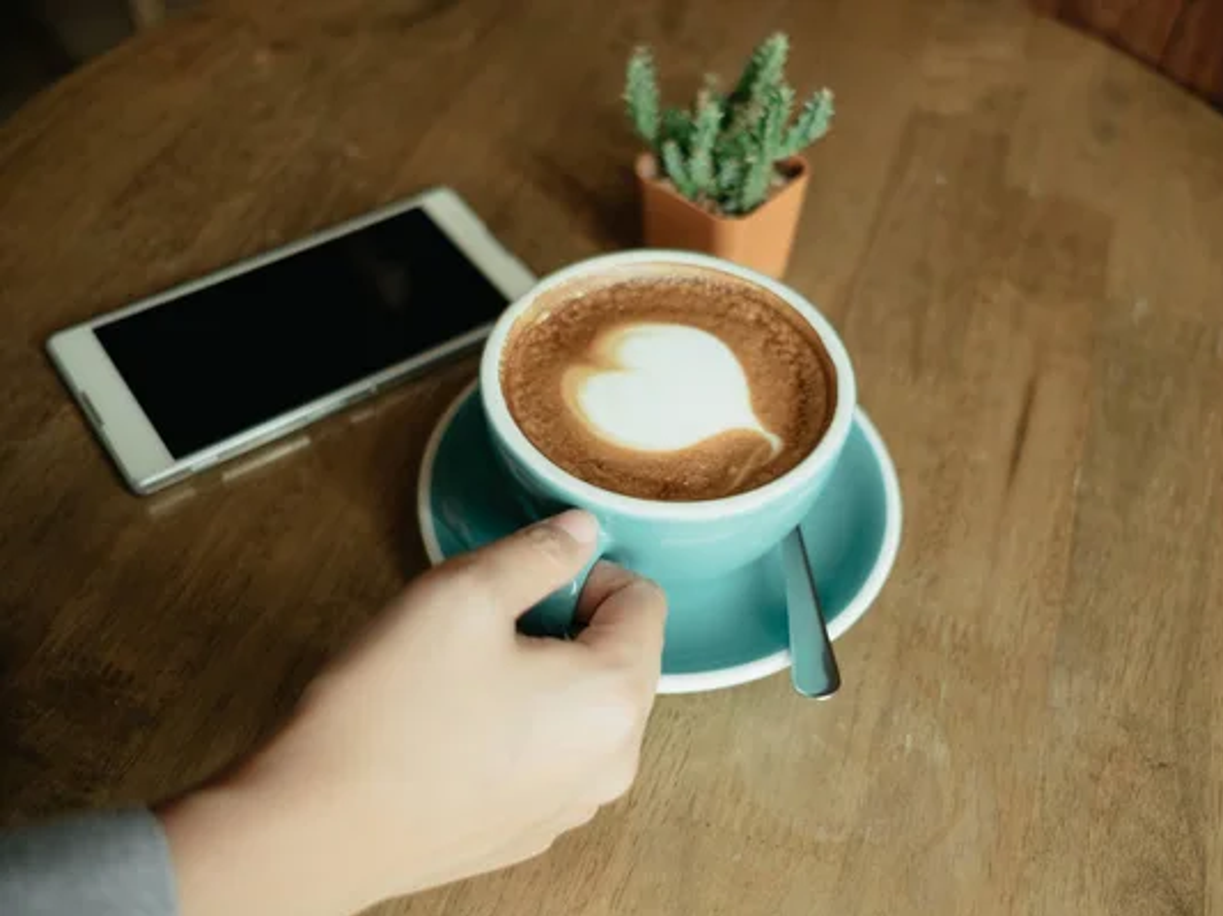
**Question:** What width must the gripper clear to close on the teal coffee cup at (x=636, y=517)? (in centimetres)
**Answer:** 9.1 cm

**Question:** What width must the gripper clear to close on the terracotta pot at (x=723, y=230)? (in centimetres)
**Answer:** 4.9 cm

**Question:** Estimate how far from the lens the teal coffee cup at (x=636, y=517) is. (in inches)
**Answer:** 16.0 in

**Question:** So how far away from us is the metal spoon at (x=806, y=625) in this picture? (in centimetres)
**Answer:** 42.8 cm

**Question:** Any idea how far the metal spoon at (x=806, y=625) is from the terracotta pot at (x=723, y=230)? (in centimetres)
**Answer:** 13.6 cm

